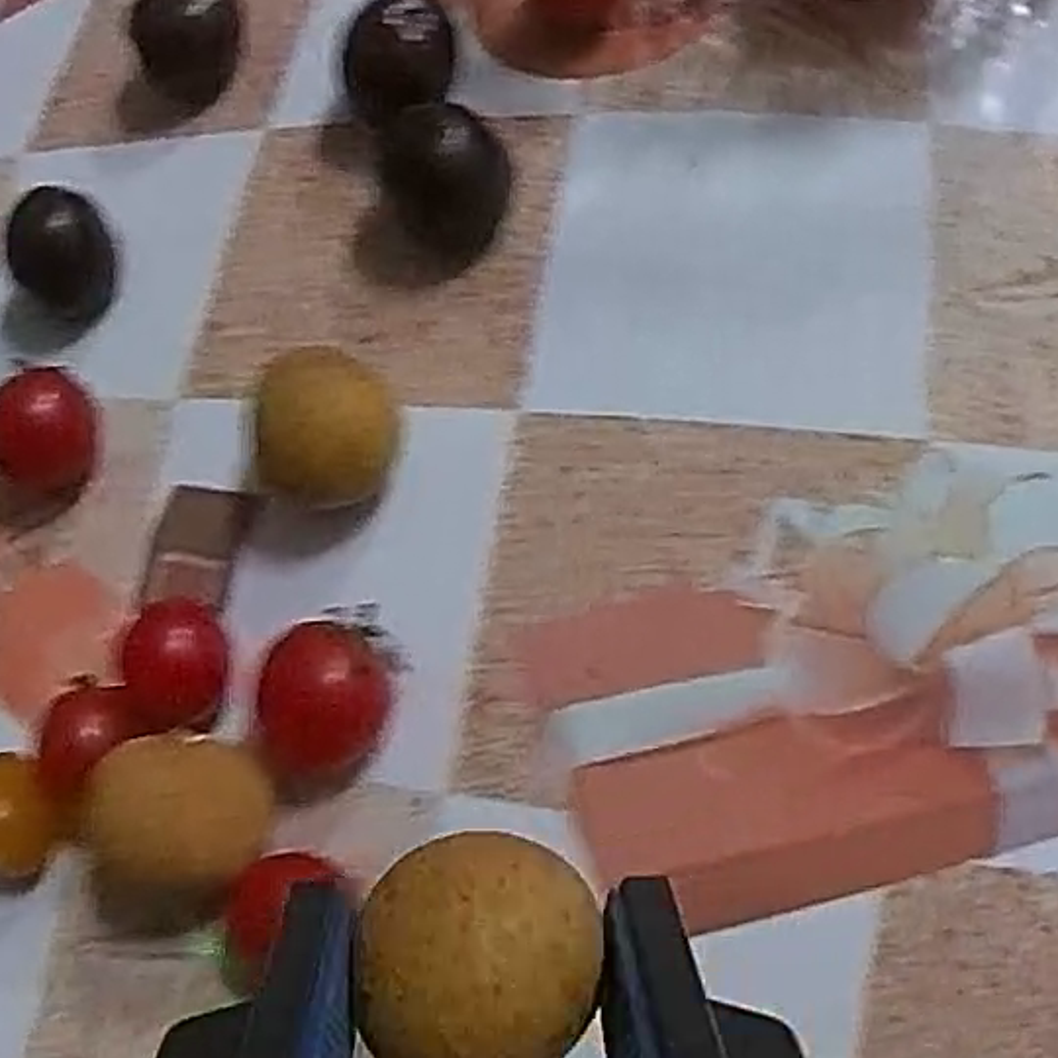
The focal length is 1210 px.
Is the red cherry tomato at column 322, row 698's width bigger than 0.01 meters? Yes.
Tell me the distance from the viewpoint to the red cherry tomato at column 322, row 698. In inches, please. The red cherry tomato at column 322, row 698 sits about 7 inches away.
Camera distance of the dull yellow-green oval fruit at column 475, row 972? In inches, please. 4 inches.
